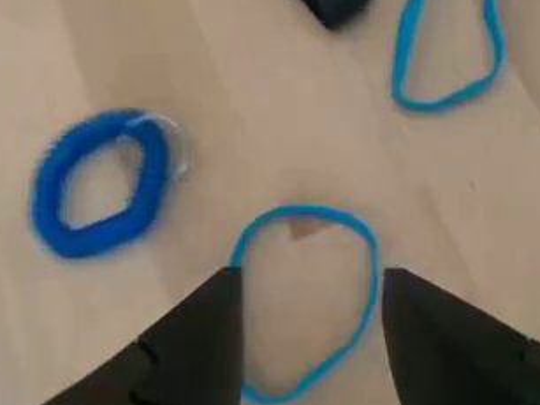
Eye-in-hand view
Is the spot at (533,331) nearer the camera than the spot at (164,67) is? Yep
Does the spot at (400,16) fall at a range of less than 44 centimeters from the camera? Yep
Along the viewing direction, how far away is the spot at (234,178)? 19.9 centimeters
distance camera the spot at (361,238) 19.1 centimeters
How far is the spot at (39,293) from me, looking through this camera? 19.8 centimeters
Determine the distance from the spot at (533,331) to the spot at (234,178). 10.9 centimeters
